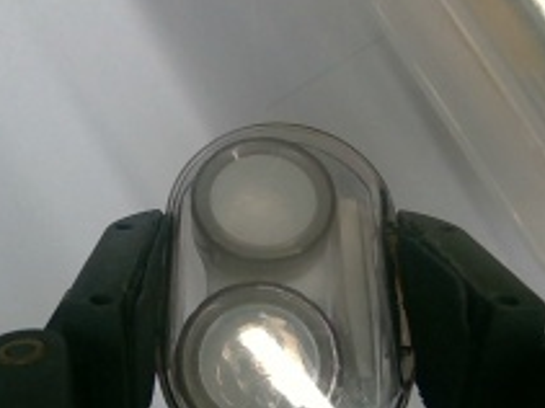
The camera is separated from the point at (x=184, y=132) by 29.6 centimeters.
Seen from the camera, the point at (x=515, y=151) lies at a depth of 31.4 centimeters.
Between the point at (x=21, y=156) and the point at (x=107, y=375), the lens is nearest to the point at (x=107, y=375).
The point at (x=264, y=365) has a depth from the camera of 7.6 centimeters.
